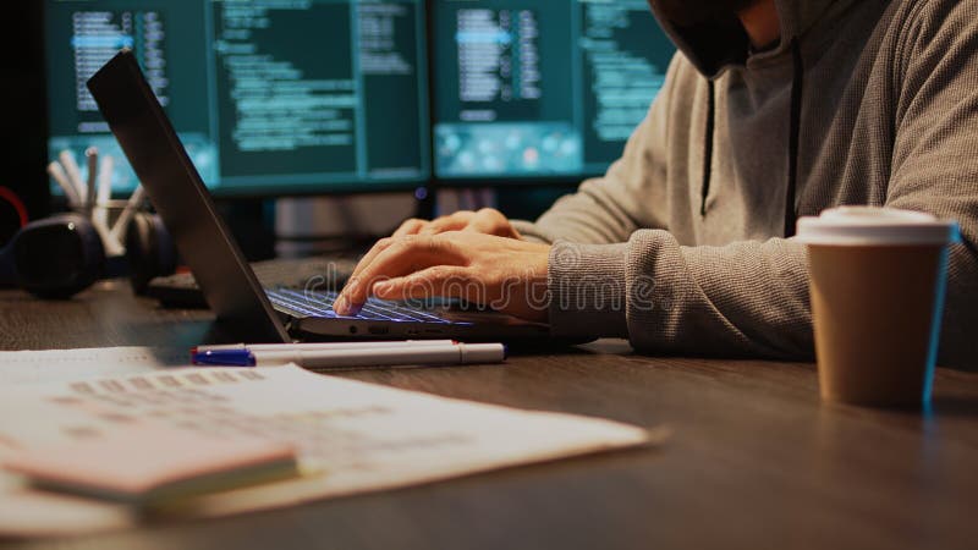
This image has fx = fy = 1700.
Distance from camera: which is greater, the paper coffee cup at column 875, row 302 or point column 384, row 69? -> point column 384, row 69
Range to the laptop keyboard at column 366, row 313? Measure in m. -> 1.11 metres
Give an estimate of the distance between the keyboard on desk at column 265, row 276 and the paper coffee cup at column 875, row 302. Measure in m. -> 0.68 metres
